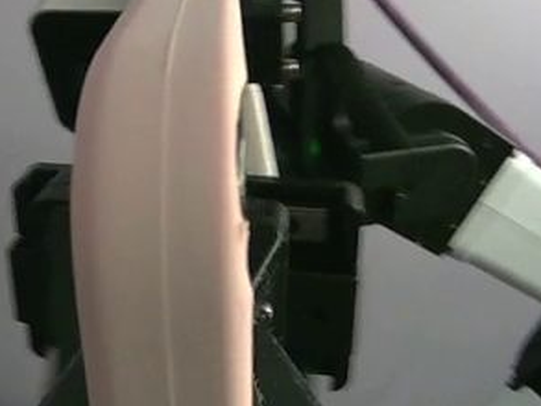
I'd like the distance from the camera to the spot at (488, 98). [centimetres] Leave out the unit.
68.1
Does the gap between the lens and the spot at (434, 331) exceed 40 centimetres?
yes
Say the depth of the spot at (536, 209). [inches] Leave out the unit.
13.4
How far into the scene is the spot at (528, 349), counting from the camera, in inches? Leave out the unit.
17.9
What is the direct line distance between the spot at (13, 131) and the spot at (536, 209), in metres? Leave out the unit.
0.490
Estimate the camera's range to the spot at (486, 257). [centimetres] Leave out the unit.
34.1
